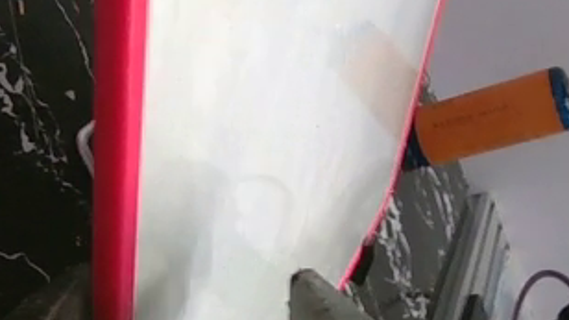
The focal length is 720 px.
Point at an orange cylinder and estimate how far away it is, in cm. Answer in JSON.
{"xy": [496, 111], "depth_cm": 61.1}
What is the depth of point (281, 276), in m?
0.24
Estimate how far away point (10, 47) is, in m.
0.28
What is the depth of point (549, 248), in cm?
87.4
